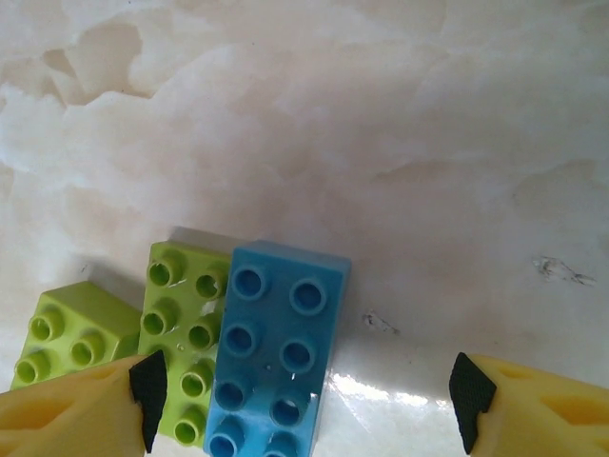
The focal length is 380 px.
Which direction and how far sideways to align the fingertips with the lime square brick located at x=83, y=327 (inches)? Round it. 3 inches left
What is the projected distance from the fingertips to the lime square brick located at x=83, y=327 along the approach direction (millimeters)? approx. 24 millimeters
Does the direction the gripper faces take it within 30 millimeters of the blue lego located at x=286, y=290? yes
